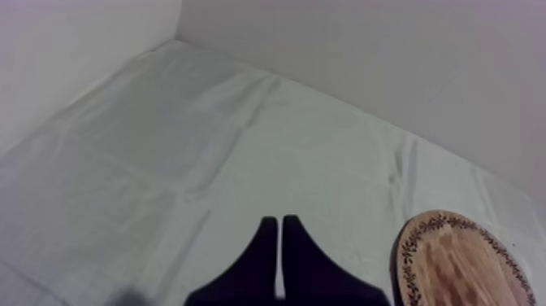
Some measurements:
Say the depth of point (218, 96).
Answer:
52.8 cm
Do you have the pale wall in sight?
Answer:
yes
